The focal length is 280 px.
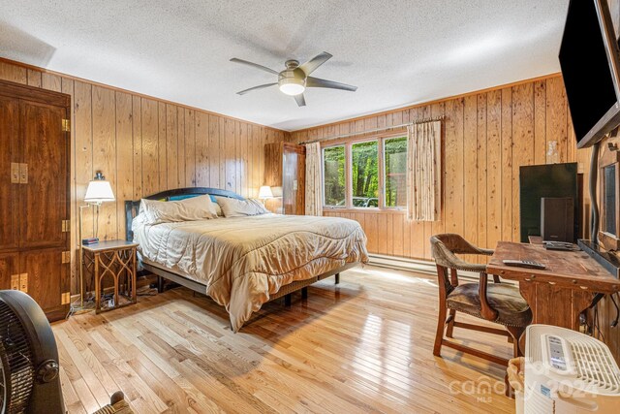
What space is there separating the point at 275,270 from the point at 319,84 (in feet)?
6.39

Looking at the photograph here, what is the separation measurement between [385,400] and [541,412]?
3.01 ft

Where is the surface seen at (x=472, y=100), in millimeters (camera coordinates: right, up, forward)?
(2298, 1509, 4031)

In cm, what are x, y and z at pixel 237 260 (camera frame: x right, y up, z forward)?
(-59, -44, 234)

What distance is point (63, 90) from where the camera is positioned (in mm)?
3266

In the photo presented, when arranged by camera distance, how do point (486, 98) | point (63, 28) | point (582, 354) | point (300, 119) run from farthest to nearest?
point (300, 119), point (486, 98), point (63, 28), point (582, 354)

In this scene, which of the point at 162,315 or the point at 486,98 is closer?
the point at 162,315

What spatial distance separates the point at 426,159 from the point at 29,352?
4579mm

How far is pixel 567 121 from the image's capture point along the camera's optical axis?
3369 millimetres

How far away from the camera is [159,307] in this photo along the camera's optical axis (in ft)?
10.2

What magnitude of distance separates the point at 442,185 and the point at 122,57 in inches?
171

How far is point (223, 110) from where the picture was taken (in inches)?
184

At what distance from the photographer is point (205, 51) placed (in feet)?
9.18

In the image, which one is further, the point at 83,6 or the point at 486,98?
the point at 486,98

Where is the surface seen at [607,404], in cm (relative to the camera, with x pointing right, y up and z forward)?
(88, -58, 84)

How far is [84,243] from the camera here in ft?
10.4

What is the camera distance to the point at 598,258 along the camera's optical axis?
151 cm

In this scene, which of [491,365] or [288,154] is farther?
[288,154]

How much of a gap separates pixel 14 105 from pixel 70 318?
6.67 ft

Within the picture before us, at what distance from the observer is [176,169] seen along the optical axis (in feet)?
14.2

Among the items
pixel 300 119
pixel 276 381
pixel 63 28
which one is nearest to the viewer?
pixel 276 381

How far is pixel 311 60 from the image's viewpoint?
2.54 meters

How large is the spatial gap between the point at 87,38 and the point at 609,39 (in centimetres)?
361
